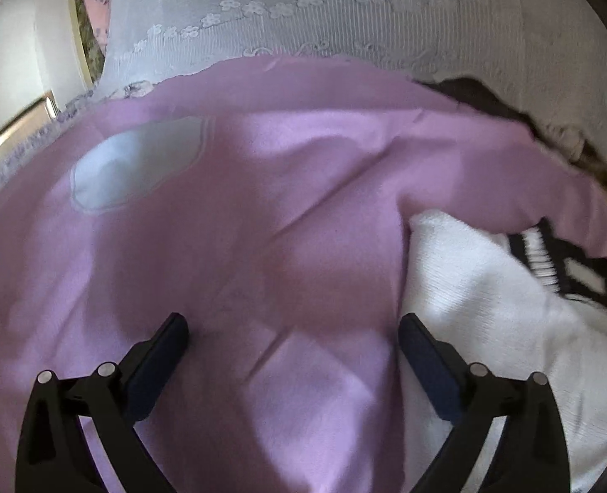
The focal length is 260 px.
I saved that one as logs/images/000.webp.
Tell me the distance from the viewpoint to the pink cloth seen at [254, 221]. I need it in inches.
5.0 inches.
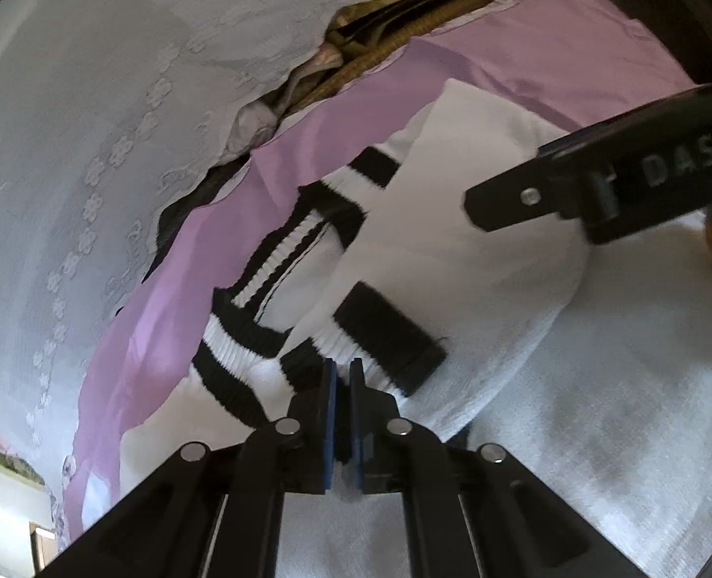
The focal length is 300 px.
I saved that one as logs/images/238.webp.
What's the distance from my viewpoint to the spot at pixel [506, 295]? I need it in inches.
4.3 inches.
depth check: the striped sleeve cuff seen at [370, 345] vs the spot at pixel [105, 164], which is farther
The spot at pixel [105, 164].
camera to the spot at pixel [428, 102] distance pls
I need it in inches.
8.4 inches.
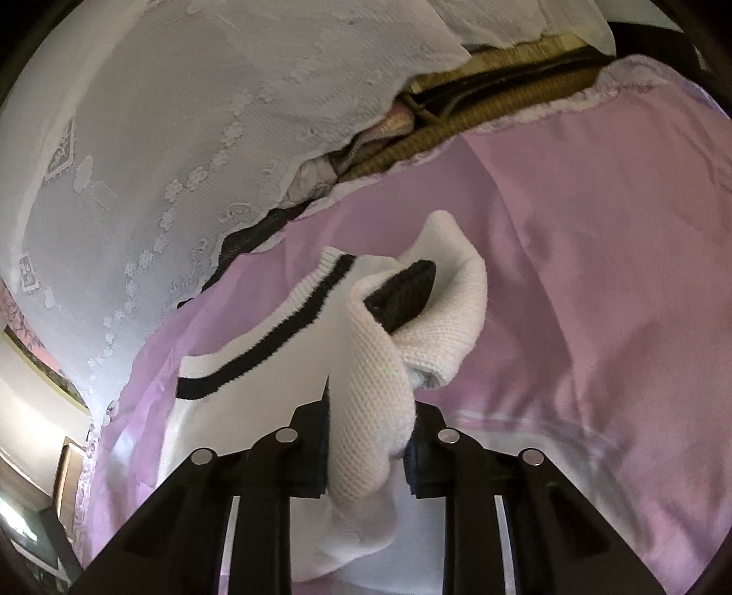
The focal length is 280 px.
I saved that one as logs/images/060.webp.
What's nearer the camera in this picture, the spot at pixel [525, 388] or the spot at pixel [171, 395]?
The spot at pixel [525, 388].
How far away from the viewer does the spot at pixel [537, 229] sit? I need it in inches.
6.7 inches.
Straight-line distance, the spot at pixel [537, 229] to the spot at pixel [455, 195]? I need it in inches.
3.5 inches.
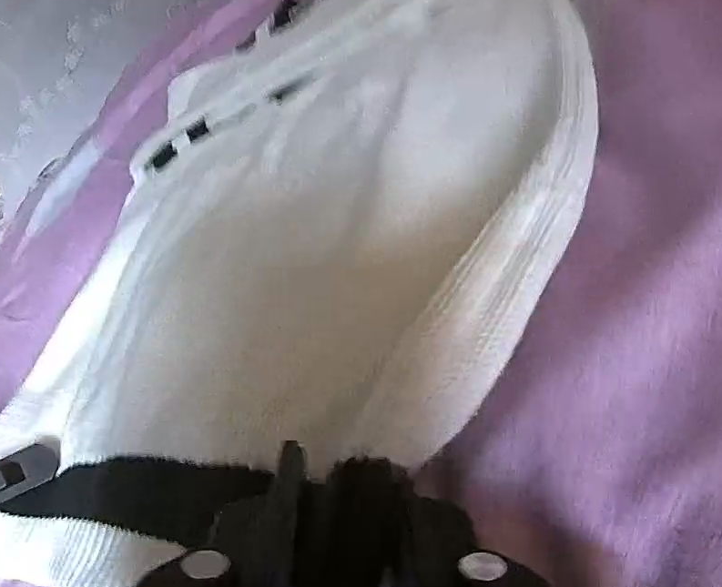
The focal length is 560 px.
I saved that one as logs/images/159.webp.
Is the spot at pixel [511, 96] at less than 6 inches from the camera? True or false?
False.
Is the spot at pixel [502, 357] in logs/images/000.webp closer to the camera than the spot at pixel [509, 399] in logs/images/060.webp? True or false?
True.
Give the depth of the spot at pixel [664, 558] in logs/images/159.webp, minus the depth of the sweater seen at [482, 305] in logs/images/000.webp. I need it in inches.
-0.9 inches.
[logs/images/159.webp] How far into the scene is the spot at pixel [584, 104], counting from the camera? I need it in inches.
6.2 inches.
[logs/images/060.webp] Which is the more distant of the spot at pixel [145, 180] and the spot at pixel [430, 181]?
The spot at pixel [145, 180].
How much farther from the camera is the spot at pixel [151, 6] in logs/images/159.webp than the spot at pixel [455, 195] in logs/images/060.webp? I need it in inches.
22.9 inches.
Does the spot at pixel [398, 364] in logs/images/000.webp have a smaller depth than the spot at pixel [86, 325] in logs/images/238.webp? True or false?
True.
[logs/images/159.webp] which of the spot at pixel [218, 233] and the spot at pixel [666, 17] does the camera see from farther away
The spot at pixel [218, 233].
